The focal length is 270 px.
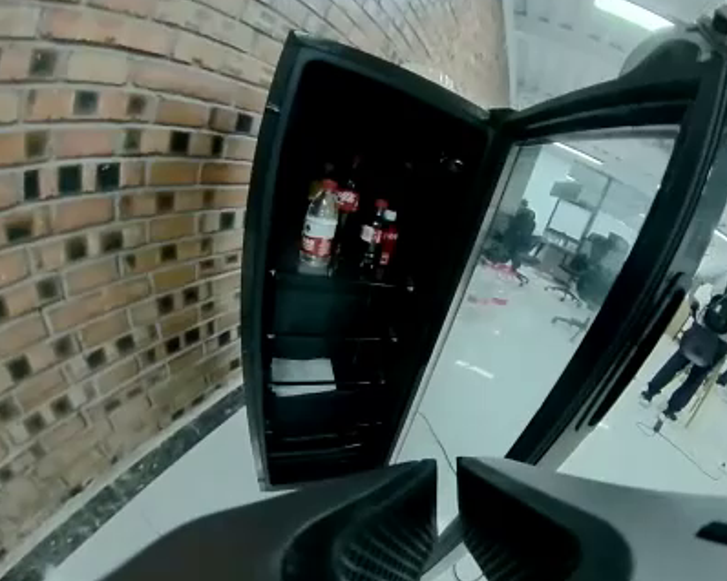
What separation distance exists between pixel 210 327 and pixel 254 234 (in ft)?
1.684

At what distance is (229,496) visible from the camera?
701 millimetres

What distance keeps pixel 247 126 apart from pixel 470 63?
1722 mm

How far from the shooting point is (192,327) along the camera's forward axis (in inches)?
29.12

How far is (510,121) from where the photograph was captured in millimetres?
365

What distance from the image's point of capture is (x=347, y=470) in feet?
2.565

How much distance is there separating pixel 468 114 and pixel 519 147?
0.100 metres

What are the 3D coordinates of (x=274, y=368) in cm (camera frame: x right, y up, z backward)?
(-27.5, -23.0, -83.7)

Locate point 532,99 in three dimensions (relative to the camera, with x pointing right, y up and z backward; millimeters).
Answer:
(2460, 3157, -3394)

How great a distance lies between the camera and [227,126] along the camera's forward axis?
596 mm

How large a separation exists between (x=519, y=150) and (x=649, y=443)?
211.7 cm

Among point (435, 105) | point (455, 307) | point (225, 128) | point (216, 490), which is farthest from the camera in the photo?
point (216, 490)

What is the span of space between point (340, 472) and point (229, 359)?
51.1cm

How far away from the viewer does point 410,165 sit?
2.038 ft

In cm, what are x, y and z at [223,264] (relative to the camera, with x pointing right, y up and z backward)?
(-38.7, 7.5, -76.6)

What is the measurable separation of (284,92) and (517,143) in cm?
35.3

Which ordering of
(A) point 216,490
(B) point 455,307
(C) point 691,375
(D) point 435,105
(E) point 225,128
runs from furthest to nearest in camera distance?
(C) point 691,375 > (A) point 216,490 > (E) point 225,128 > (B) point 455,307 > (D) point 435,105

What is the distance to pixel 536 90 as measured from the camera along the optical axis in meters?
3.085

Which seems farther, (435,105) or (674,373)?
(674,373)

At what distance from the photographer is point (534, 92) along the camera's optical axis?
10.353ft

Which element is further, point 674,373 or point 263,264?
point 674,373

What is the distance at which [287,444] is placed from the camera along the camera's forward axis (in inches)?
29.78
